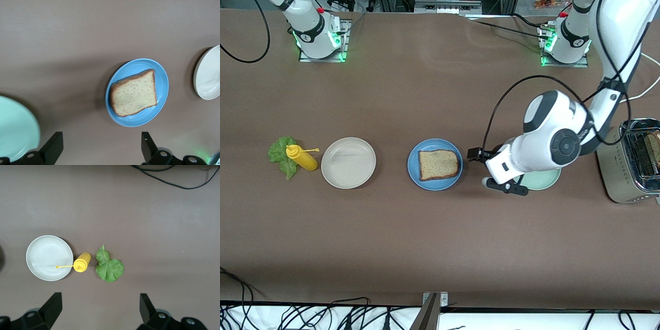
real distance the lettuce leaf at (109, 267) to the surface at (13, 286) (inches) = 17.5
the surface at (101, 240) z distance from camera (inches) = 23.0
Distance (the surface at (132, 281), the surface at (101, 240)) (inches) = 9.3
measured depth of the lettuce leaf at (109, 267) (inches) = 23.2
spatial distance the surface at (65, 286) to the surface at (56, 322) (inches) = 7.3
the surface at (177, 229) to the surface at (209, 177) dist (inches) = 9.9
